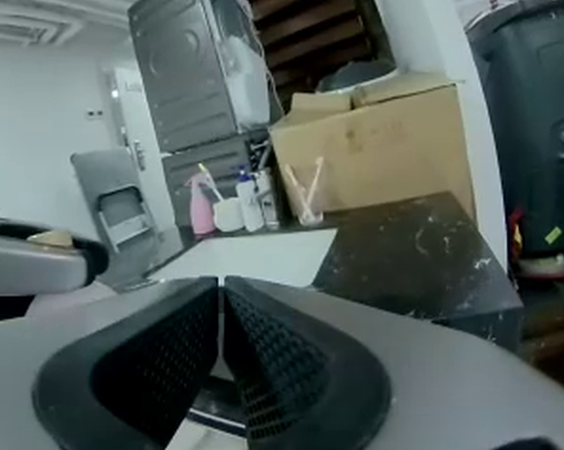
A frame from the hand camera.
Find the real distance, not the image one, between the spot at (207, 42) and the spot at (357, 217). 0.94m
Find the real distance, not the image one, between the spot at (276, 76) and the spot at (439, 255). 2.70m
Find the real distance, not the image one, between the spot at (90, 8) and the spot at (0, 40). 0.89m
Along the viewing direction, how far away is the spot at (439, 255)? 0.48m
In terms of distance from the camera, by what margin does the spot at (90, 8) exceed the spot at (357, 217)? 0.74m
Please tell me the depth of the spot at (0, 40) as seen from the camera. 1.35m
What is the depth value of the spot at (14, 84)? 1.55m
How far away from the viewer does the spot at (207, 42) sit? 1.02m
